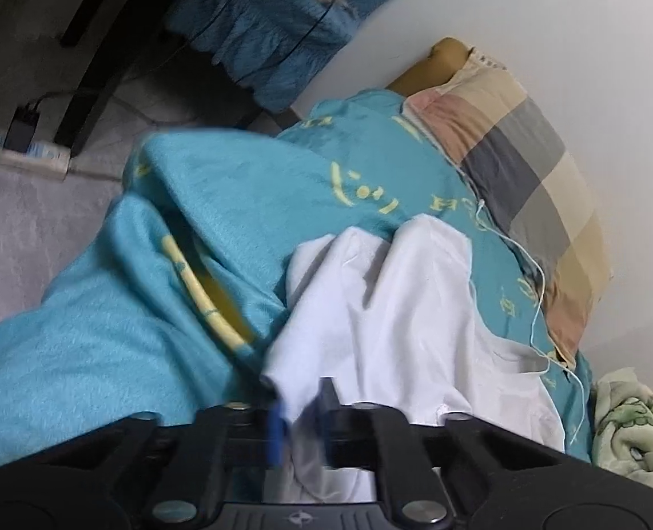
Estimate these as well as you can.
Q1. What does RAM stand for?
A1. Random access memory

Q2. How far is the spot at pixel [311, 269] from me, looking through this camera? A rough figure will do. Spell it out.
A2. Twenty-five centimetres.

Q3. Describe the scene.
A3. A black gripper is at the bottom of the view, over a bed with a rumpled teal blanket that has yellow markings. A white piece of fabric lies on the blanket, near a checked pillow and a thin white cable. On the left there is a grey floor with dark furniture legs and a power strip with something plugged in.

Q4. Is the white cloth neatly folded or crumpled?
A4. It is crumpled and loosely spread out.

